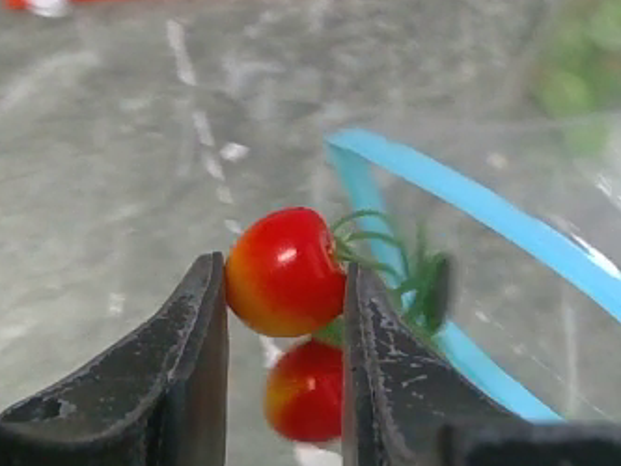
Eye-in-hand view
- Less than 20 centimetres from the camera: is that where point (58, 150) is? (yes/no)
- No.
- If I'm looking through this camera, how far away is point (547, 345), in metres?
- About 0.289 metres from the camera.
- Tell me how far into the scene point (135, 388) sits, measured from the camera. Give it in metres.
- Depth: 0.086 metres.
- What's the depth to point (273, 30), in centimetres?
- It's roughly 31.0 centimetres from the lens.
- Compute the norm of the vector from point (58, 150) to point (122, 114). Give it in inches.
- Roughly 1.1 inches.
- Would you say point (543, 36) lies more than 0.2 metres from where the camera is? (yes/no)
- Yes.
